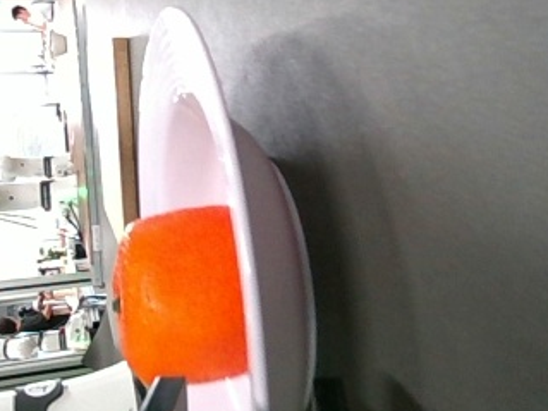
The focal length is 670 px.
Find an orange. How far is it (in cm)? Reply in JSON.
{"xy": [177, 279], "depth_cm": 21.3}
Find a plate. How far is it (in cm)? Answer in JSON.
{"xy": [196, 159], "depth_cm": 29.8}
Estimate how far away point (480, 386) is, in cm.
13.4
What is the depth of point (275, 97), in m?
0.238
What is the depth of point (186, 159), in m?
0.302
